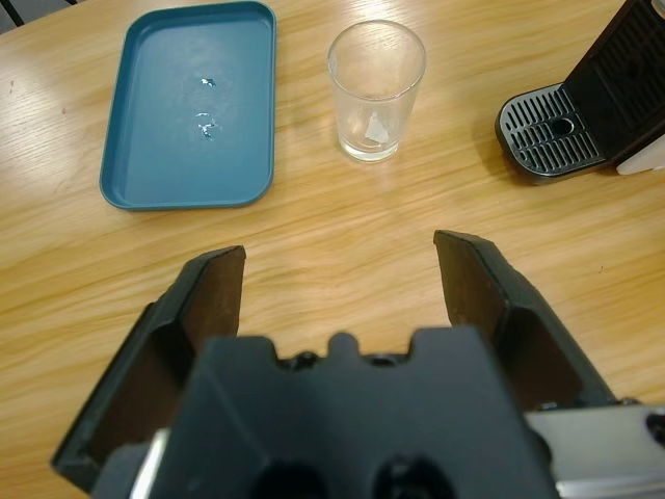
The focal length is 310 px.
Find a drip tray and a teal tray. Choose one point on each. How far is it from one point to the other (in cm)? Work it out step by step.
Drip tray: at (546, 131), depth ~ 26.9 cm
Teal tray: at (193, 104), depth ~ 32.0 cm
Gap in the image plane ~ 33.6 cm
Depth gap = 32.0 - 26.9 = 5.1 cm
Straight-line distance = sqrt(gap in the image plane**2 + depth gap**2) = sqrt(33.6**2 + 5.1**2) = 34.0 cm
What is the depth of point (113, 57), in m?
0.34
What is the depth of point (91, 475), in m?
0.05
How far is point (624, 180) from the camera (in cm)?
28.1
